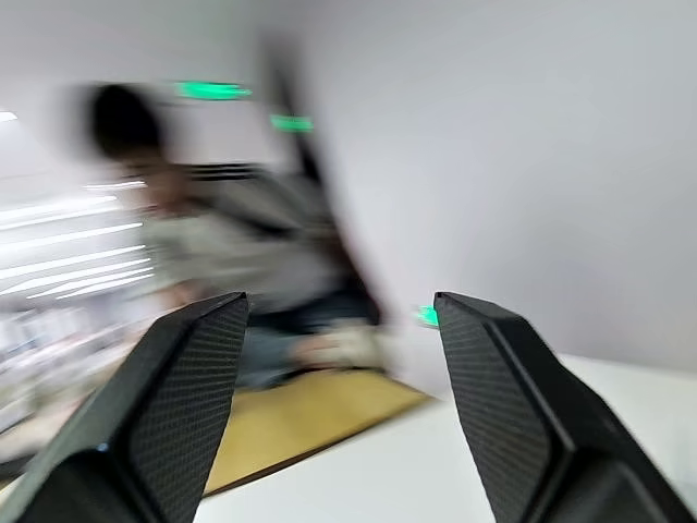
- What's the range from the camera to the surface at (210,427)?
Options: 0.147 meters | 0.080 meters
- 0.080 meters
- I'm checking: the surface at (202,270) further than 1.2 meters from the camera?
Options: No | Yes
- No
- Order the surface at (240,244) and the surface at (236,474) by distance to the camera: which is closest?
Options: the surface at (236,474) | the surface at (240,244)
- the surface at (236,474)
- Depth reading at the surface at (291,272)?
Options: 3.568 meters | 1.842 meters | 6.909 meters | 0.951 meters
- 0.951 meters
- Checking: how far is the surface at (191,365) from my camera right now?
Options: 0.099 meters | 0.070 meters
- 0.070 meters
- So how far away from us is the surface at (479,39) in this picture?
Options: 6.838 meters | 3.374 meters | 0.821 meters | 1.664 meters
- 0.821 meters
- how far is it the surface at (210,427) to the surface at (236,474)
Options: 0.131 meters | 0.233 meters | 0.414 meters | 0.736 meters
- 0.414 meters
